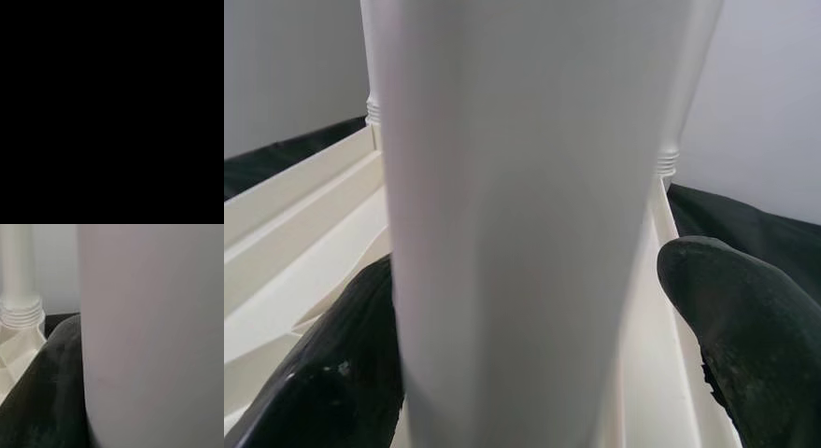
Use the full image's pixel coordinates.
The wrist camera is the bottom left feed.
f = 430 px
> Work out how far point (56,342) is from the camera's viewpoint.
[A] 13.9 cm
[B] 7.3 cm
B
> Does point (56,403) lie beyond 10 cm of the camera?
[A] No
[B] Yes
A
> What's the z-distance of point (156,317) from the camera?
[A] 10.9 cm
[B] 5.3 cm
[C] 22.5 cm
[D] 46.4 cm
B
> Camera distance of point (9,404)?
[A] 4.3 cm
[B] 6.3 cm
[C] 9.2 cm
B
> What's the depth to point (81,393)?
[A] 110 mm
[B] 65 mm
B
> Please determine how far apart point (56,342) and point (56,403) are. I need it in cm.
1.4 cm
